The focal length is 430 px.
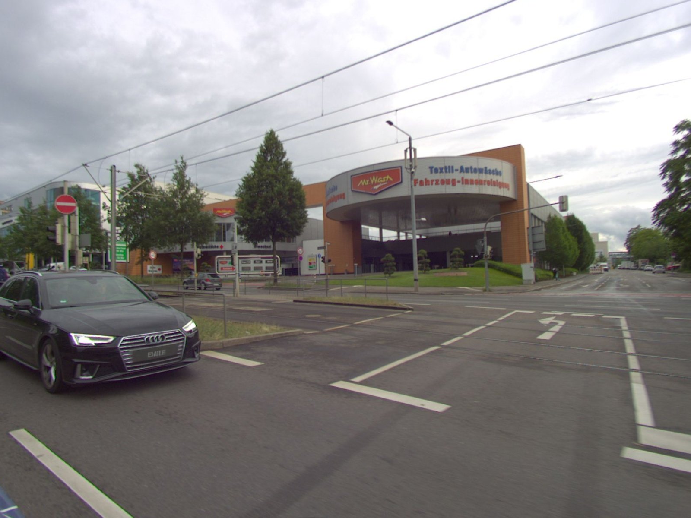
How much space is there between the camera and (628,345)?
28.8ft

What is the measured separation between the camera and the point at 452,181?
188ft

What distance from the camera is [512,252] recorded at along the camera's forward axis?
212ft

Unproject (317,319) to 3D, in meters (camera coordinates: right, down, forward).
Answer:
(-0.88, 1.81, 13.23)

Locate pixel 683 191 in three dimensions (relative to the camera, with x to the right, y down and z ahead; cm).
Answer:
(2821, -551, 3825)

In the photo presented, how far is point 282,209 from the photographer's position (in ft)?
124

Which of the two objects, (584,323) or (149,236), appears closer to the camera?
(584,323)

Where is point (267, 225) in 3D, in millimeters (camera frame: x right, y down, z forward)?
(-7010, -2942, 37883)

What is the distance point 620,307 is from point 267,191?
1099 inches

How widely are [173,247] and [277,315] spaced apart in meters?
36.1

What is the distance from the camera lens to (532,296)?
26.9 meters

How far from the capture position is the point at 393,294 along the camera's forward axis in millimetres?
31298

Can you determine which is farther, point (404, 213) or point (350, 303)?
point (404, 213)

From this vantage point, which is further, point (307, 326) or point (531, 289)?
point (531, 289)

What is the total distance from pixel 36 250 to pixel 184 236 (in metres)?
40.8

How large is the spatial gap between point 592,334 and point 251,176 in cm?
3179

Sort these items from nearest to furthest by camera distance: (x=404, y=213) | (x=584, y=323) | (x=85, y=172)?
(x=584, y=323)
(x=85, y=172)
(x=404, y=213)

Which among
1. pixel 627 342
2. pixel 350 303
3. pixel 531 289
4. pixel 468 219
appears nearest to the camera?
pixel 627 342

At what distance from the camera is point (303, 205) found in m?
38.8

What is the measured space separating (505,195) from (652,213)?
22.5m

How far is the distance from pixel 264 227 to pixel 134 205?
968 inches

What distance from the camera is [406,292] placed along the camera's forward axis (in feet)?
109

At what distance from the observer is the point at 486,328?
37.2ft
